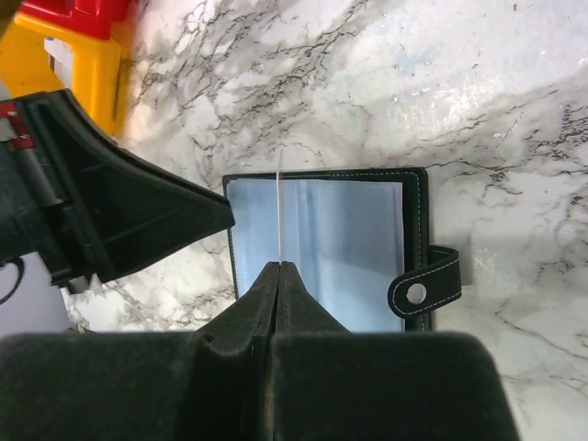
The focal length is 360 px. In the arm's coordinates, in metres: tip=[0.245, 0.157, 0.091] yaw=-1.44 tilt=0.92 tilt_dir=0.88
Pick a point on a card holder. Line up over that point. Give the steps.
Card holder: pixel (425, 284)
Where the gripper would land: (364, 236)
Offset right in the picture ≈ 0.042 m
Offset up in the picture ≈ -0.012 m
Picture right, in the arm's axes = (cos(yaw), sin(yaw)) = (cos(-1.44), sin(-1.44)) = (0.130, -0.991)
Picture up, in the arm's axes = (-sin(yaw), cos(yaw)) = (0.991, 0.130)
Move = offset right × picture right + offset up × picture up = 0.042 × (0.130, -0.991) + (-0.012) × (0.991, 0.130) = (-0.006, -0.043) m
Target = tip + move = (0.245, 0.157) + (-0.006, -0.043) = (0.239, 0.114) m
Distance to move = √((-0.006)² + (-0.043)²) = 0.043 m
Lined up before moving (within 0.02 m)? 0.043 ≥ 0.02, so no
